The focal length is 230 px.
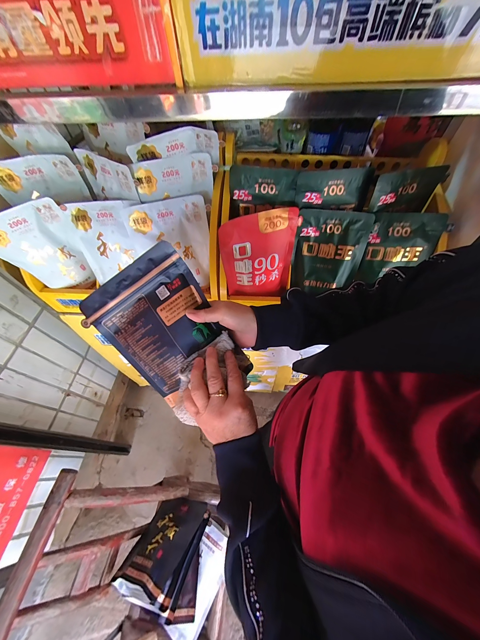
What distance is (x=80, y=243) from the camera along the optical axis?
55.6 cm

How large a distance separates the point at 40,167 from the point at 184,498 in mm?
994

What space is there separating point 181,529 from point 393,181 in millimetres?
1019

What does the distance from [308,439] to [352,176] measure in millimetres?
490

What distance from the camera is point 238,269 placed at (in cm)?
51.3

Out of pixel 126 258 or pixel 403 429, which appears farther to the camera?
pixel 126 258

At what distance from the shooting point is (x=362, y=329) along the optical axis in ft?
0.899

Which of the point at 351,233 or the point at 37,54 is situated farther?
the point at 351,233

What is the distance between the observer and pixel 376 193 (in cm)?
47.4

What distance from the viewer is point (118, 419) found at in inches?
45.80

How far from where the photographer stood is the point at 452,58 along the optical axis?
9.61 inches

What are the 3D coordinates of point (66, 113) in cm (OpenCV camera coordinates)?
(-22.2, -26.4, 29.1)

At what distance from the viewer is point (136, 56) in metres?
0.257

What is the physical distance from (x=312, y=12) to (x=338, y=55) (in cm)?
4.4

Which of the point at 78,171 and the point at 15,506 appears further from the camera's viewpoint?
the point at 15,506

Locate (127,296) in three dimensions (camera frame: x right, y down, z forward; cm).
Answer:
(-16.2, -3.5, 33.0)

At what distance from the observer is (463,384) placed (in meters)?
0.147

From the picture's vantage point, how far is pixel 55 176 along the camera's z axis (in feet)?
1.721

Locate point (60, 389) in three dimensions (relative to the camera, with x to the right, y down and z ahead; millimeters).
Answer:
(-646, 249, 819)

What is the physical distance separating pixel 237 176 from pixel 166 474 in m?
1.213

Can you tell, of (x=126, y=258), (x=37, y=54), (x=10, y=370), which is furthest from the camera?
(x=10, y=370)

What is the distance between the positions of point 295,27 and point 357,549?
1.471 feet

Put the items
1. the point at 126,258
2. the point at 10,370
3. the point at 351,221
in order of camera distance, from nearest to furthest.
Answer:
the point at 351,221
the point at 126,258
the point at 10,370
